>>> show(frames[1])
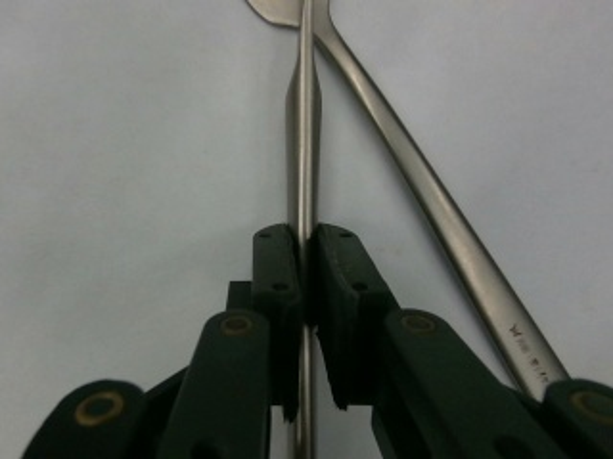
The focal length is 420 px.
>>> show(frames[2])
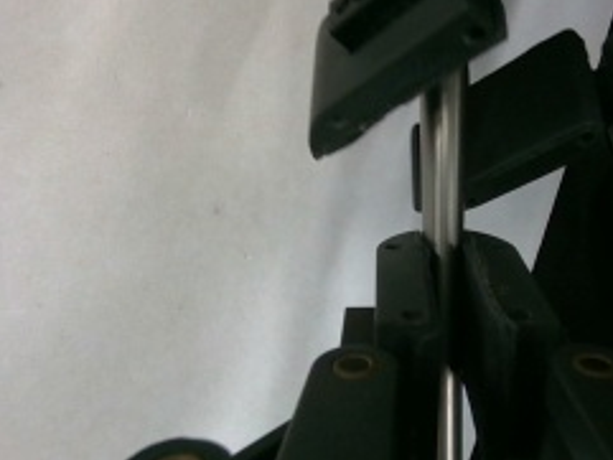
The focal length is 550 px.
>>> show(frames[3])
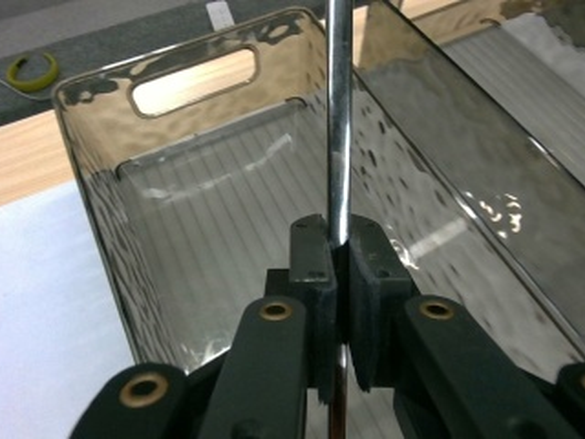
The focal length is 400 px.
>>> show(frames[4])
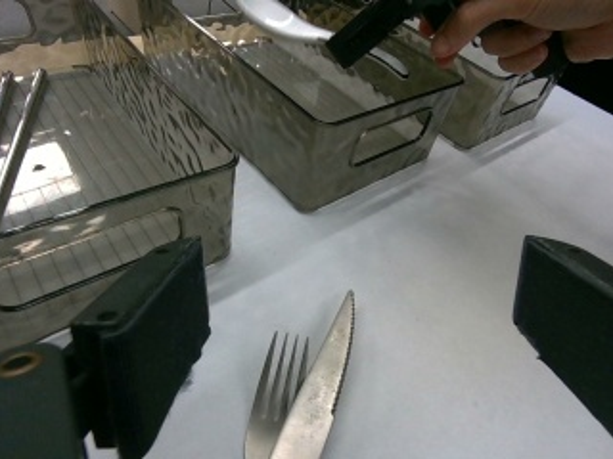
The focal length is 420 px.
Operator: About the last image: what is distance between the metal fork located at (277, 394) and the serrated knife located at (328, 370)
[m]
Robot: Straight line: 0.028 m.
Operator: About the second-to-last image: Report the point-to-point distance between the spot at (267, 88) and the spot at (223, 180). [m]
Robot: It comes to 0.075 m.
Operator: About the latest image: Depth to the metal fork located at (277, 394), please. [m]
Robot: Approximately 0.204 m.
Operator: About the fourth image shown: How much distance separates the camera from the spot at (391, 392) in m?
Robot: Roughly 0.217 m from the viewpoint.
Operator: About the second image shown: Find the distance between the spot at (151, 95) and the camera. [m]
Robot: Maybe 0.144 m.
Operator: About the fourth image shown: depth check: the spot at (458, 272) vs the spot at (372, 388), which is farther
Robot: The spot at (458, 272) is more distant.
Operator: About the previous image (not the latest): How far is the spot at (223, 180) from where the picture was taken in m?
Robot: Roughly 0.271 m from the viewpoint.
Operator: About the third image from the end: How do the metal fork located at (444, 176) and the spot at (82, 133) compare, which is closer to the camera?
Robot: The metal fork located at (444, 176).
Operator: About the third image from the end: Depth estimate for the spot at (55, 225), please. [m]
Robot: The spot at (55, 225) sits about 0.144 m away.
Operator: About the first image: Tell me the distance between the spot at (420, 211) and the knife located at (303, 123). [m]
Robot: Roughly 0.039 m in a straight line.
